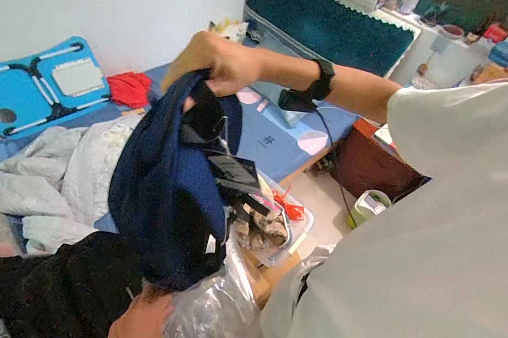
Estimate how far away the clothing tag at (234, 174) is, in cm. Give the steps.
Endpoints: (208, 157), (260, 192)
Physical size ≈ 10.5 cm
Size in pixels = √((260 - 208)² + (192 - 157)²) = 63 px
Focal length ≈ 260 px
Depth = focal length · physical size / size in pixels = 260 · 10.5 / 63 = 43.3 cm
